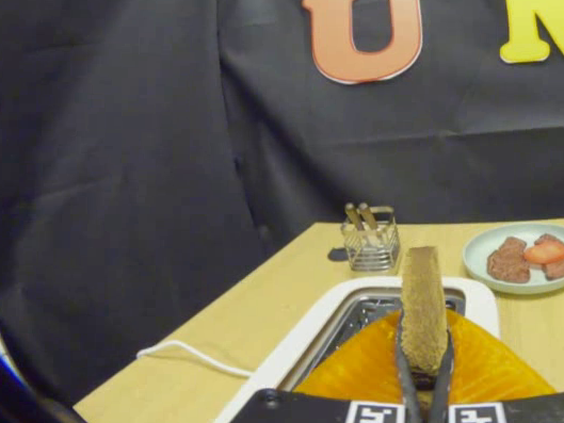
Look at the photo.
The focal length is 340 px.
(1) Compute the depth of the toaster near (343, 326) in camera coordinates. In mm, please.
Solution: 198 mm
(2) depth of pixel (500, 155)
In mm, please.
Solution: 636 mm
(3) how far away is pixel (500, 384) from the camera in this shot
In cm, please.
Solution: 7.2 cm
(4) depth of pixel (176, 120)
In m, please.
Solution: 0.815 m
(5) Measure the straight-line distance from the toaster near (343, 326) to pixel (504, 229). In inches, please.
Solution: 18.6 in
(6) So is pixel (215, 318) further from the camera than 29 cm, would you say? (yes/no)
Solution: Yes
